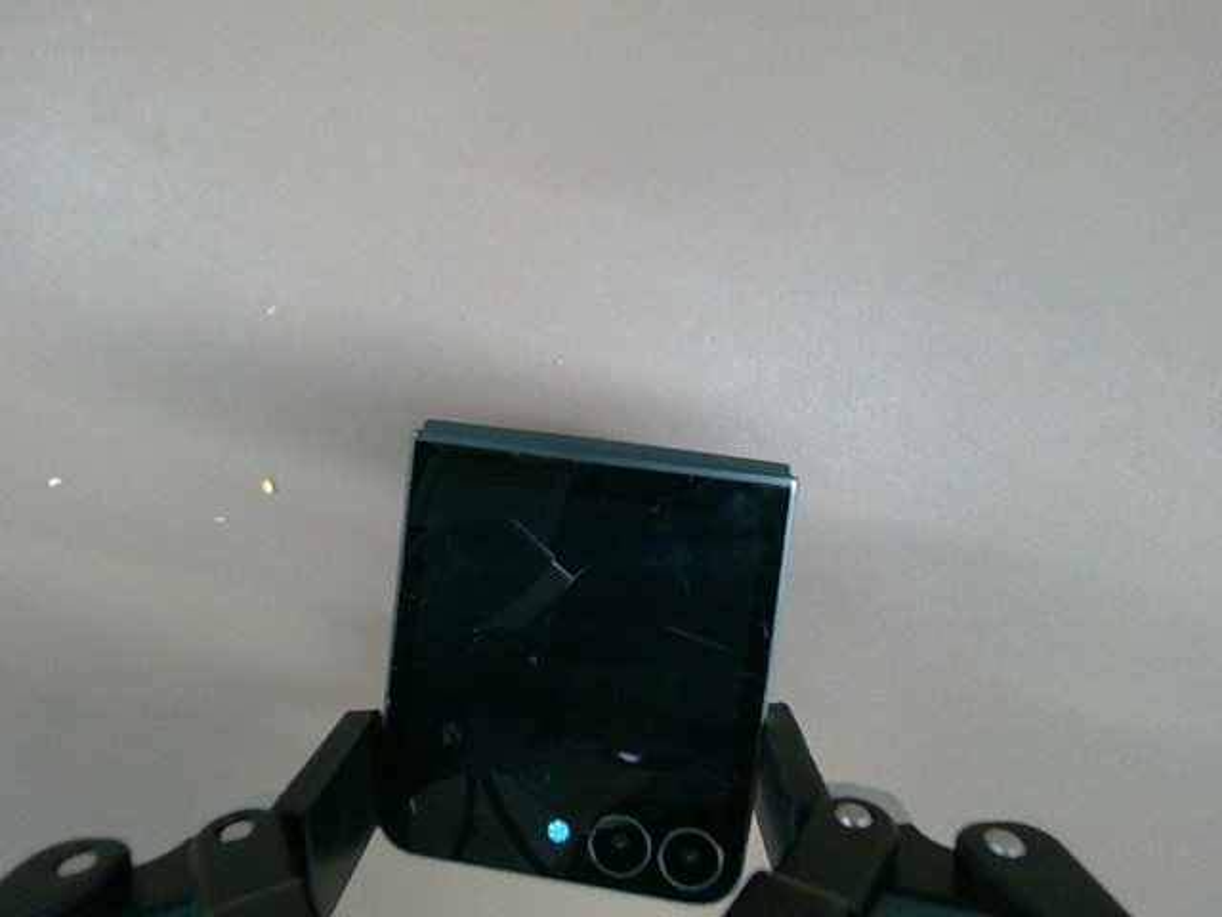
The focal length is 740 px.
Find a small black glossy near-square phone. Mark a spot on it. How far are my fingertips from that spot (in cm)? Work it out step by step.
Where the fingertips would meet: pixel (567, 730), depth ~ 16.4 cm
Small black glossy near-square phone: pixel (592, 581), depth ~ 13.5 cm
Ahead = object depth - fingertip depth = 13.5 - 16.4 = -2.9 cm
Right of the fingertips ~ 0.7 cm
Down from the fingertips ~ -3.8 cm
Total distance = sqrt(ahead**2 + right**2 + down**2) = sqrt((-2.9)**2 + 0.7**2 + (-3.8)**2) = 4.8 cm
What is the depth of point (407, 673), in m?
0.139
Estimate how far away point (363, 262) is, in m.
0.258
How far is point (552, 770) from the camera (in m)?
0.135
